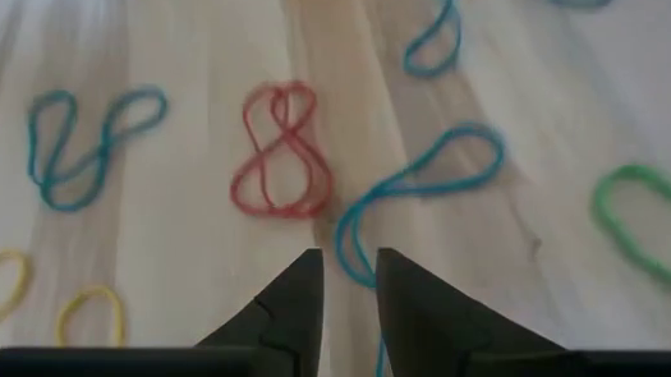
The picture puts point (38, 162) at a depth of 20.6 cm.
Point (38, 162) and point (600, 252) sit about 25.4 cm from each other.
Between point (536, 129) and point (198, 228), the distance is 14.4 cm.
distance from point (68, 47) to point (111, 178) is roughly 11.1 cm
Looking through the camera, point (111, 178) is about 19.4 cm away.
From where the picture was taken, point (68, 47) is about 24.5 cm away.
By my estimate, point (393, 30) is 20.8 cm from the camera.
